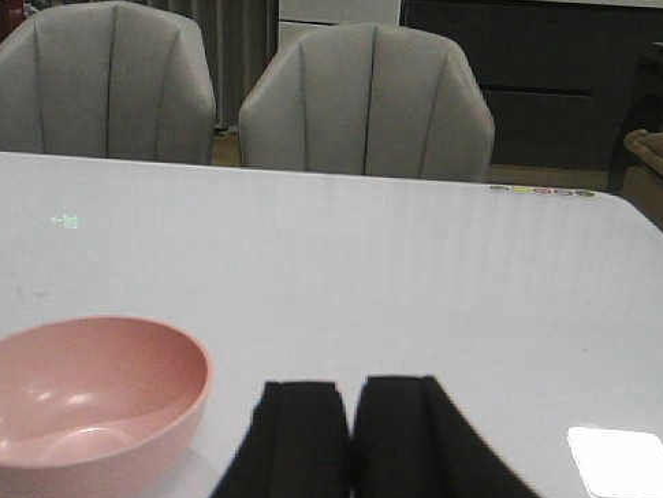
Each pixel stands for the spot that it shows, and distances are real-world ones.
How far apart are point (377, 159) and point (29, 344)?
95.1 centimetres

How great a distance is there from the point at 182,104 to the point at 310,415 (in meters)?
1.207

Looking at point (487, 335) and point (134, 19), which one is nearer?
point (487, 335)

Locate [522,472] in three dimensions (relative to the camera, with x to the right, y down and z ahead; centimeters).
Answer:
(11.0, 12.8, 38.9)

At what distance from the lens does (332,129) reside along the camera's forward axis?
1.270m

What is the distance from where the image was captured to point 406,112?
1246 millimetres

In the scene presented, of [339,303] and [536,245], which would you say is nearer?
[339,303]

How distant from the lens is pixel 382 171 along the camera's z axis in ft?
4.200

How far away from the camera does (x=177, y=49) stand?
1270 mm

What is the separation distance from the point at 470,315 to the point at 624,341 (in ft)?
0.388

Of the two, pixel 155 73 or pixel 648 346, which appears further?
pixel 155 73

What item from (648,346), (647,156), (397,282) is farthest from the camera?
(647,156)

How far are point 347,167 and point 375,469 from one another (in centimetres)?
121.2

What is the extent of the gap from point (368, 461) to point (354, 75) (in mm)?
1225

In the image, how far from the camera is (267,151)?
121.3cm

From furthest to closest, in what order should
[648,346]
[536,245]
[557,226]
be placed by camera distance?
[557,226] → [536,245] → [648,346]

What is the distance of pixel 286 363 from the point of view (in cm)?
47.9

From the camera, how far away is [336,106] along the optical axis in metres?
1.264

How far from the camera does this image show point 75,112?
131.1cm

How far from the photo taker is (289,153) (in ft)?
4.078

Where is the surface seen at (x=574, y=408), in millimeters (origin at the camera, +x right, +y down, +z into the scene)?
(161, 105, 448)

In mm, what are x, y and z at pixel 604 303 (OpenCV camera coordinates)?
(238, 47, 589)

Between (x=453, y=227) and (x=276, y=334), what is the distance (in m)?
0.294
